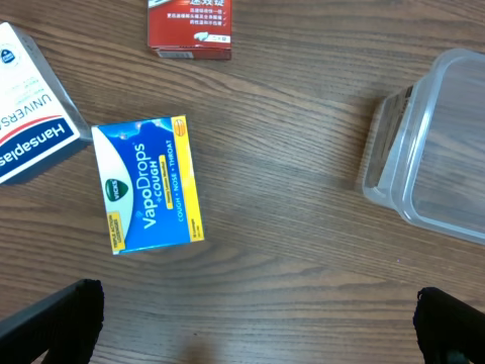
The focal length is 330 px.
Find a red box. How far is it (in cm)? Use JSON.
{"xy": [190, 24], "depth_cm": 27.7}
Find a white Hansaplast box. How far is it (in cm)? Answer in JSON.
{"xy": [3, 106], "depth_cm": 26.0}
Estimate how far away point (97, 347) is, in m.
0.31
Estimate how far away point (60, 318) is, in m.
0.07
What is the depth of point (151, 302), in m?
0.32
